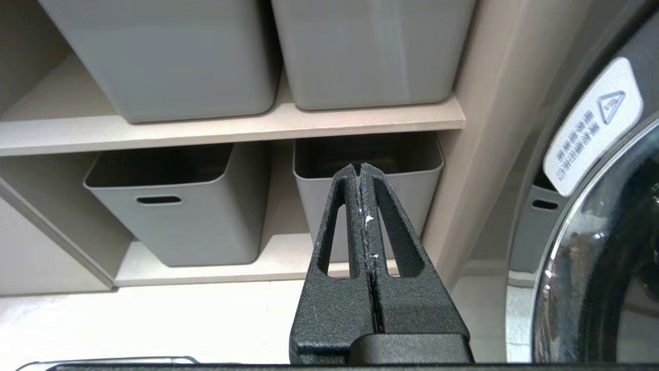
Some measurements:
Depth of the white tag seen at [607, 111] from the viewer? Give it in cm. Just the number.
Answer: 21.1
Roughly how long would you say the white tag seen at [607, 111] is? Give it in cm. Just the number.
Answer: 9.0
